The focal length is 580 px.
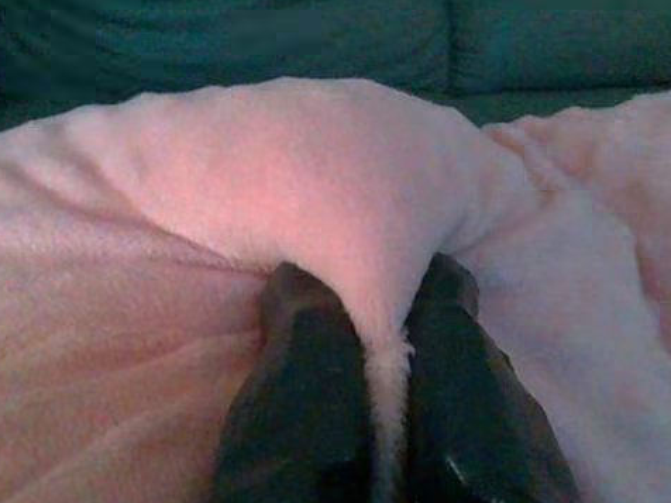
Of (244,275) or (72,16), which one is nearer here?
(244,275)

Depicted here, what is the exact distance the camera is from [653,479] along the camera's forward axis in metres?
0.08

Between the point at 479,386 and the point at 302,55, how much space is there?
588 millimetres

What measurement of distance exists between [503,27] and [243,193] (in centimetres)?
68.2

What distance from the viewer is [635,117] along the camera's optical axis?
196 millimetres

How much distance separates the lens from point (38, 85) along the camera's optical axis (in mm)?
534

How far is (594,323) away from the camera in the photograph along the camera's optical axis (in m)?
0.10

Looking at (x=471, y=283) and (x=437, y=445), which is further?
(x=471, y=283)

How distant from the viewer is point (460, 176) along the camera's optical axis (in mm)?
105

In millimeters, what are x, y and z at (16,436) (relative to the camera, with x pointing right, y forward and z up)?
(-41, 73, -24)

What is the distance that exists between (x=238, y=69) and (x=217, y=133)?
507mm

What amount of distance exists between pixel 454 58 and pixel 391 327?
2.235ft

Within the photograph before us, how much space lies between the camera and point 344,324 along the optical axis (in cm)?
7.2

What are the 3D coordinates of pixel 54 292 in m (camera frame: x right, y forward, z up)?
(-0.047, 0.096, -0.007)

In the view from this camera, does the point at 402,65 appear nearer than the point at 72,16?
No

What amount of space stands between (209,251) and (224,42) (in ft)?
1.70

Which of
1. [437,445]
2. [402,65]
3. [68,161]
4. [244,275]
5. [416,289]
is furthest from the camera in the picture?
[402,65]

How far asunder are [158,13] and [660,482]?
0.56m

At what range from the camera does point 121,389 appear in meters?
0.08

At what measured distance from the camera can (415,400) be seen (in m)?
0.06

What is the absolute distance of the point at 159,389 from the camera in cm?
8.3

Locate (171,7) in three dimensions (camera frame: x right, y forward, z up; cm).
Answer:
(-15.5, 53.8, 23.0)

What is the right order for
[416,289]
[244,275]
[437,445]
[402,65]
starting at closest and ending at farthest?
1. [437,445]
2. [416,289]
3. [244,275]
4. [402,65]
